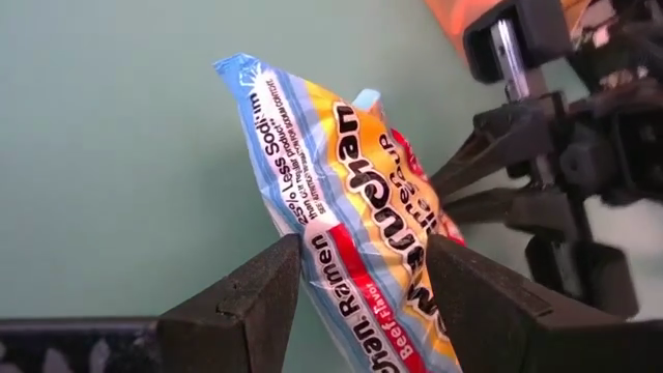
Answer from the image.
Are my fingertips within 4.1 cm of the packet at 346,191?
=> Yes.
